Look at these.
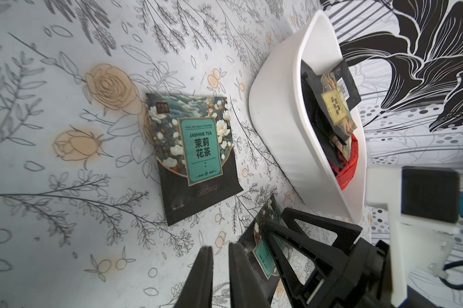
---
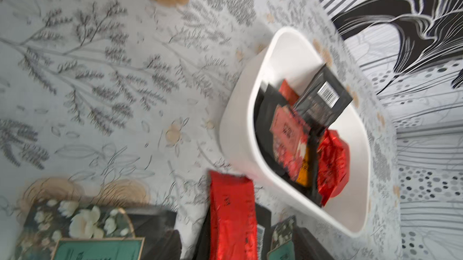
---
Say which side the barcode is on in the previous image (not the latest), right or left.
right
